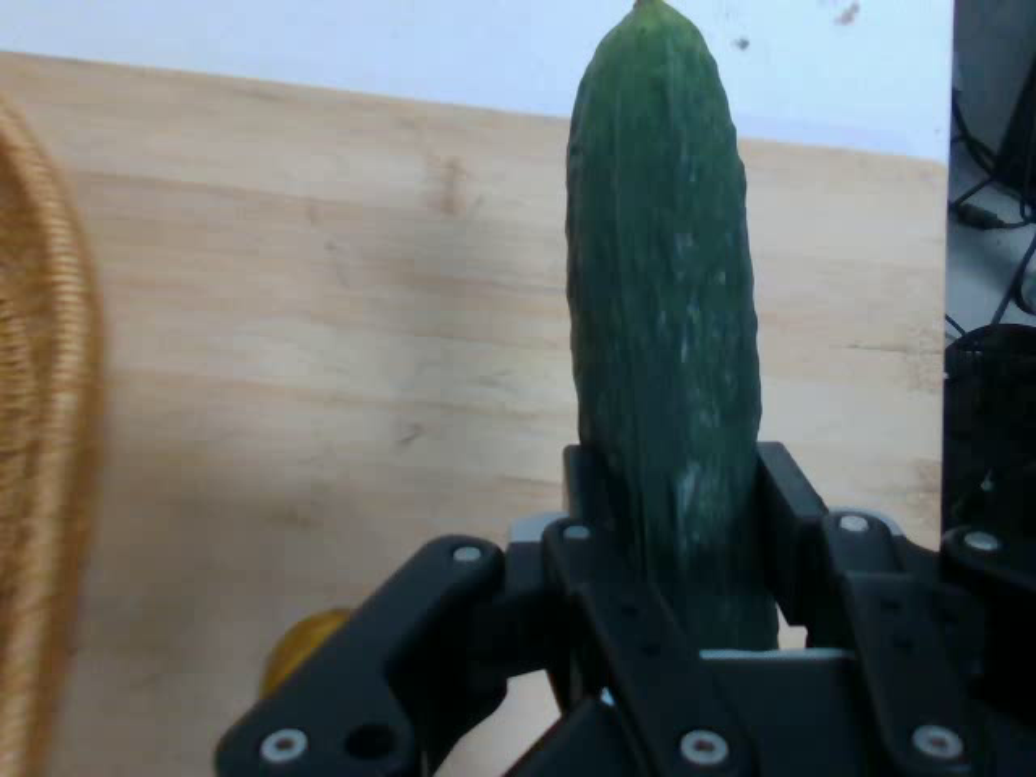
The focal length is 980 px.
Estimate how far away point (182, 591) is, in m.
0.329
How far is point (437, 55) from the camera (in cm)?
38.9
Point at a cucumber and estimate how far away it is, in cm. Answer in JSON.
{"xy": [656, 227], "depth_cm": 17.2}
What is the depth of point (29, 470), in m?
0.327
